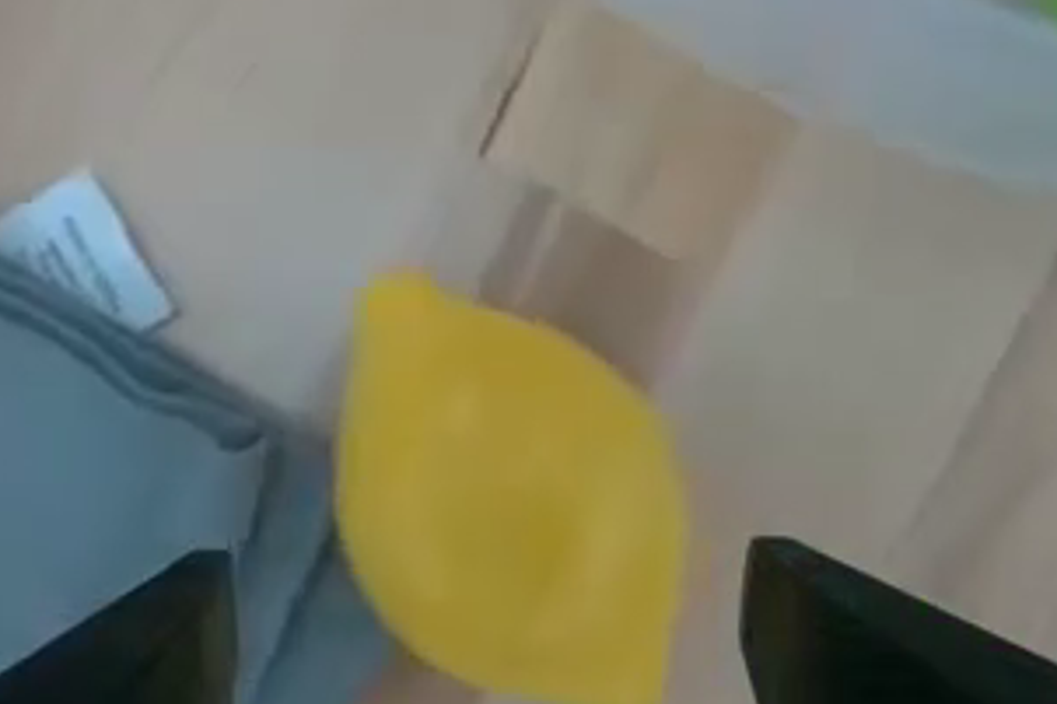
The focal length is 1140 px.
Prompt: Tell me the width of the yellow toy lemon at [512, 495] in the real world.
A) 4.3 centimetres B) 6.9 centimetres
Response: A)

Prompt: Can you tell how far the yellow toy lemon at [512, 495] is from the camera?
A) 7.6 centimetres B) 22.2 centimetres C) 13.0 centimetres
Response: C)

